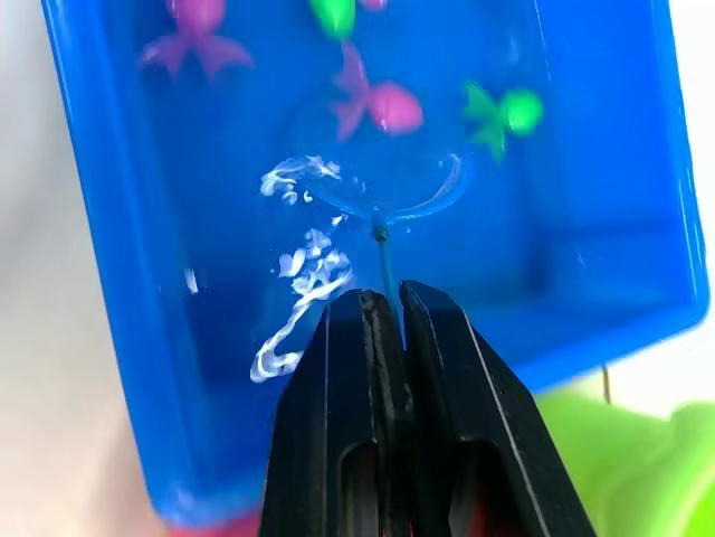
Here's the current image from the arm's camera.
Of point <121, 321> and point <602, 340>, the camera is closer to point <121, 321>.
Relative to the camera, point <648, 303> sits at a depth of 17.8 cm.
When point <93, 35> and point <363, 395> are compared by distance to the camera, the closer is point <363, 395>.
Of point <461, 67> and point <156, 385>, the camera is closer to point <156, 385>.
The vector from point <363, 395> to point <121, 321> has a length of 5.7 cm.
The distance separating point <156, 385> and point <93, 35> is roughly 7.5 cm.
